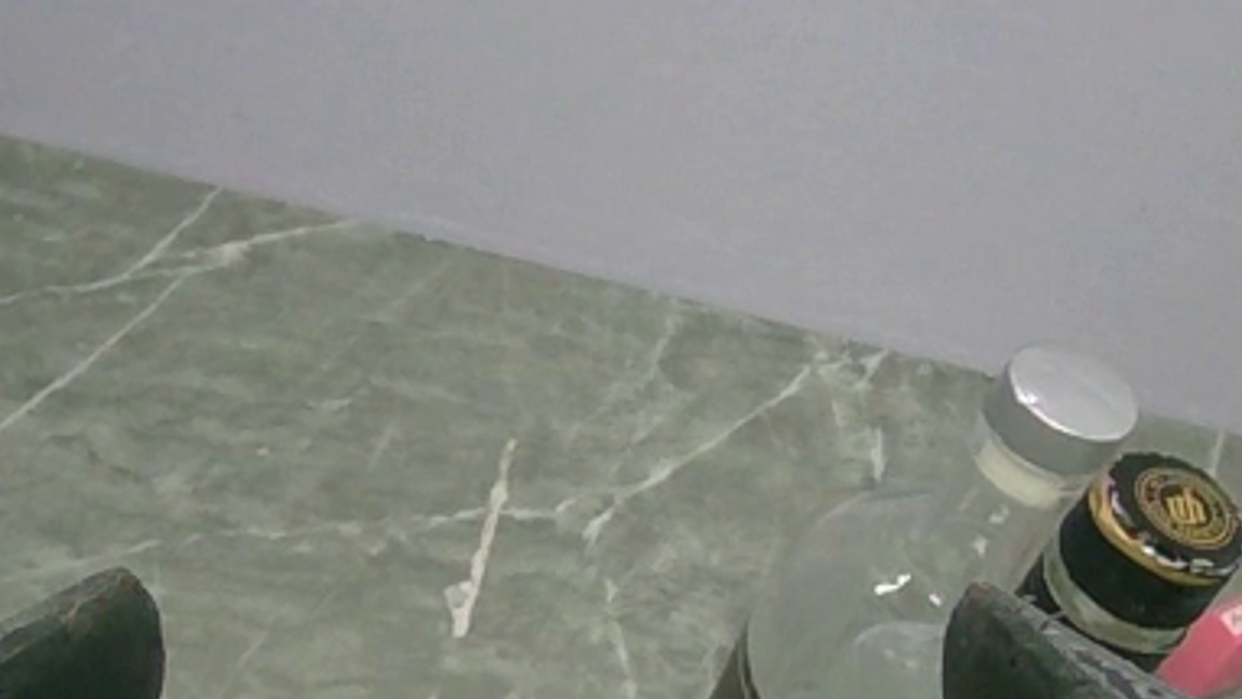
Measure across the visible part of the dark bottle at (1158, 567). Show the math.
Actual size ~ 2.8 cm
Edge pixels: (1073, 504), (1209, 605)
Apparent size = sqrt((1209 - 1073)**2 + (605 - 504)**2) = 169 px
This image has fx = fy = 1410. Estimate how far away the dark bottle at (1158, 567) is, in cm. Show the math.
Depth = focal length * actual size / apparent size = 1410 * 2.8 / 169 = 23.4 cm
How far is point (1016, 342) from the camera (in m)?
0.688
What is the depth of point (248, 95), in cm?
65.0
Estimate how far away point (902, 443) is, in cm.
65.0
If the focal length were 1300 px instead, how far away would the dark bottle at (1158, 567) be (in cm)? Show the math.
Depth = focal length * actual size / apparent size = 1300 * 2.8 / 169 = 21.5 cm
